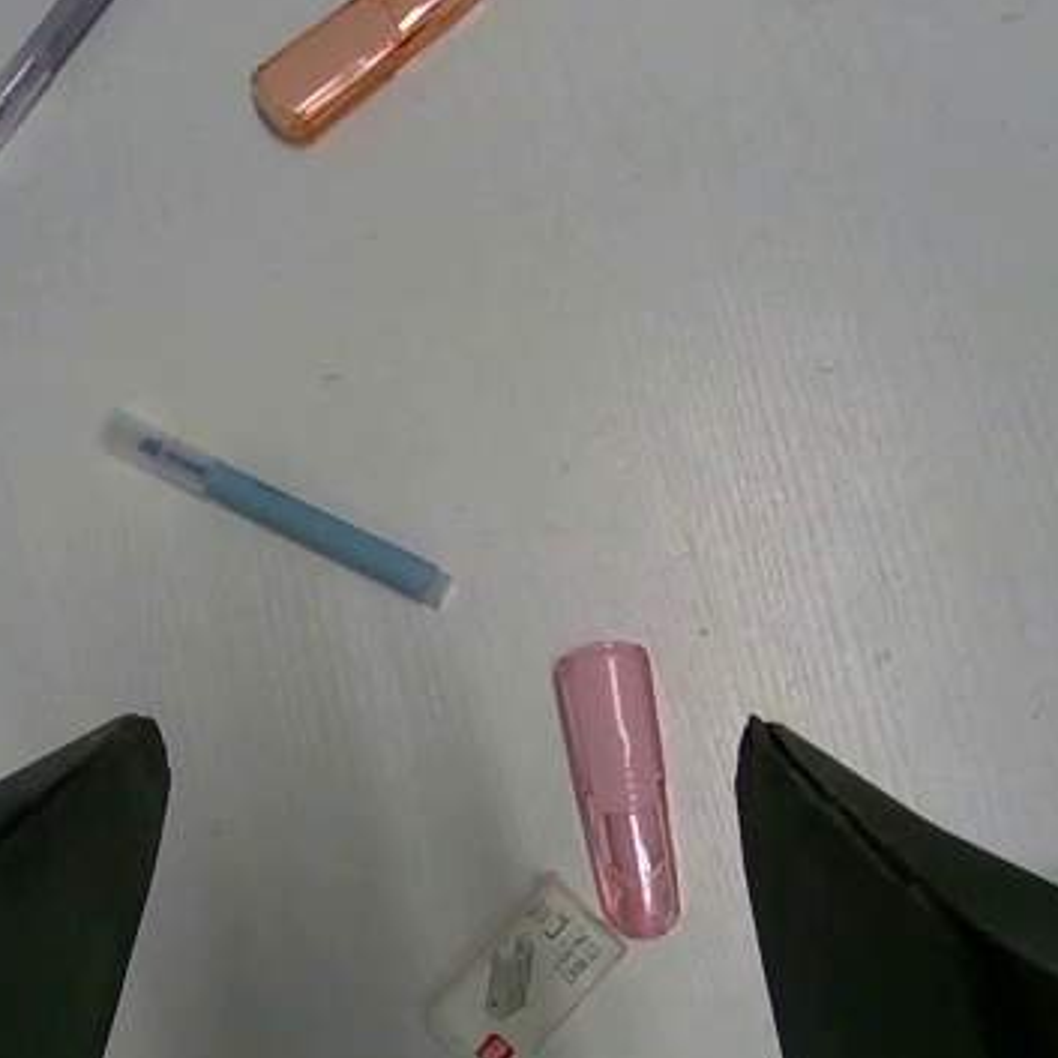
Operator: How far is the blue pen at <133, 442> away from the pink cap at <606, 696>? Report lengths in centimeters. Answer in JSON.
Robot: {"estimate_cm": 16.8}
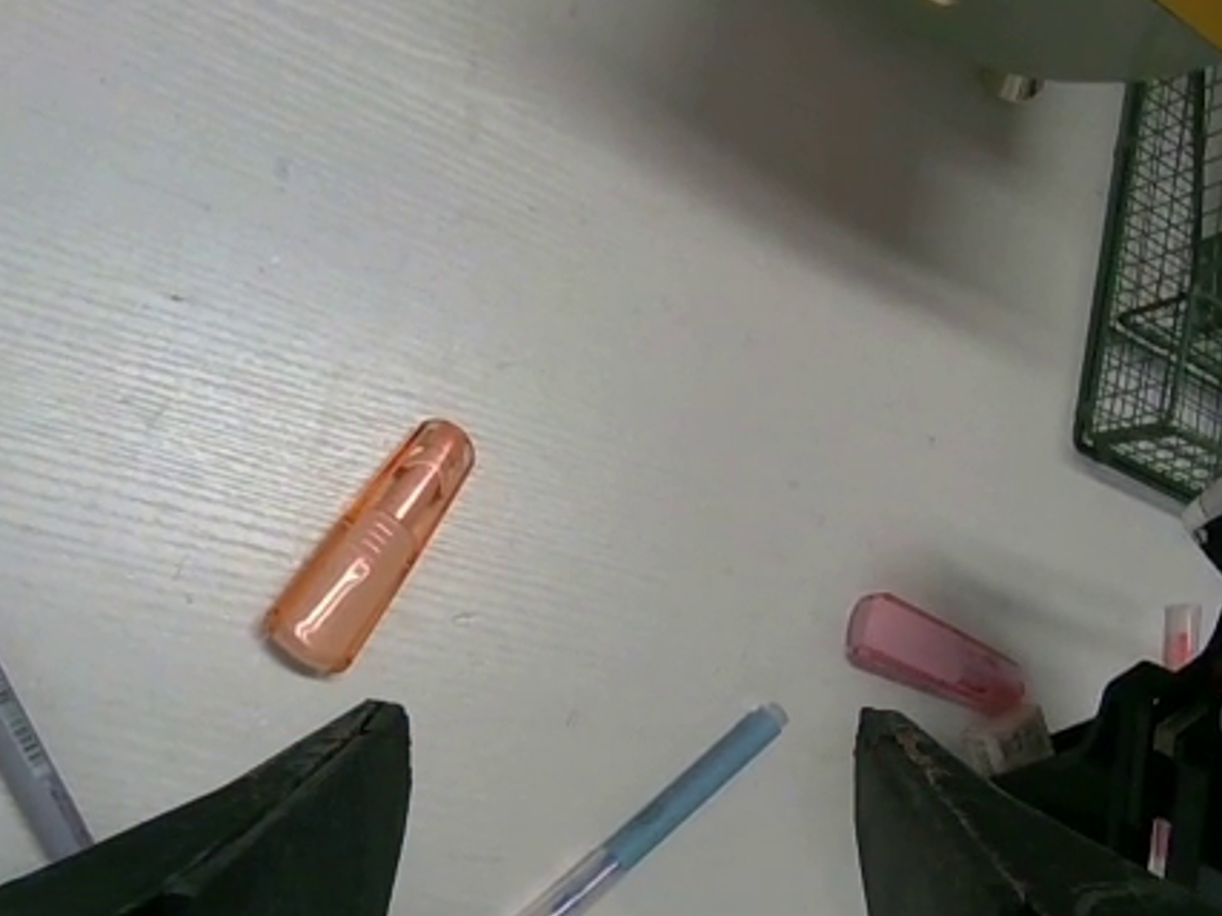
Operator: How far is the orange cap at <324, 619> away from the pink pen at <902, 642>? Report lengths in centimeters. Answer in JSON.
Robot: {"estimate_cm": 21.3}
